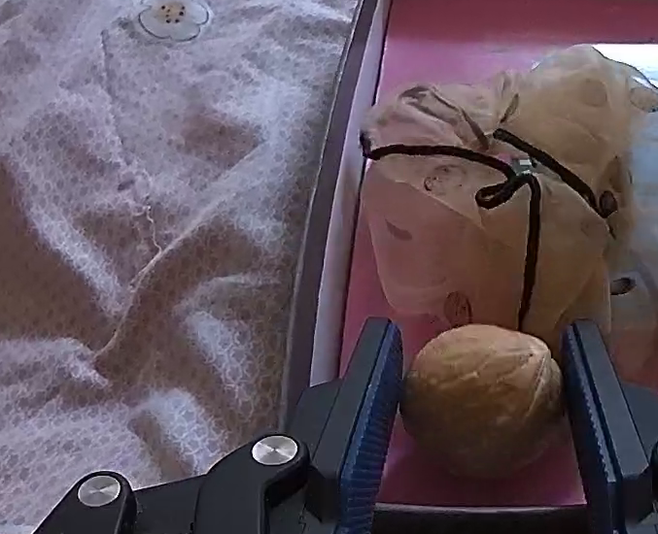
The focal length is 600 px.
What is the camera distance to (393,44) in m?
0.22

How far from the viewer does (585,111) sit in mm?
126

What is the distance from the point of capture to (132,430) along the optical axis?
154 millimetres

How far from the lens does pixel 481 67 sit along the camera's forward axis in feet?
0.67

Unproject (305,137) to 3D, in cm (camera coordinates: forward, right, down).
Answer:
(19.3, -0.8, -4.2)

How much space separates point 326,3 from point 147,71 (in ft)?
0.27

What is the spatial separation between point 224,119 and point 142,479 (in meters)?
0.12

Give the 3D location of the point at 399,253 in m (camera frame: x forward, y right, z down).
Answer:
(0.136, 0.016, -0.003)

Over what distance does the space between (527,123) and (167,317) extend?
0.362 ft

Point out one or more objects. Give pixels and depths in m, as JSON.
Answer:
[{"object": "walnut", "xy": [480, 397], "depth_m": 0.100}]

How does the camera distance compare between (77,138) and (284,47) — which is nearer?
(77,138)

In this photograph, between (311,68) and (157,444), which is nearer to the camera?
(157,444)

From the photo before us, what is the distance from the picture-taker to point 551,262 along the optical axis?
0.12 meters

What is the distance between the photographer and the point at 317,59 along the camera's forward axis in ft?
0.72

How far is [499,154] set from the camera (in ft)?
0.42

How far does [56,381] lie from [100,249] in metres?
0.04

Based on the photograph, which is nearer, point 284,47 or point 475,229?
point 475,229

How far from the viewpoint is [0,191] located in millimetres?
179
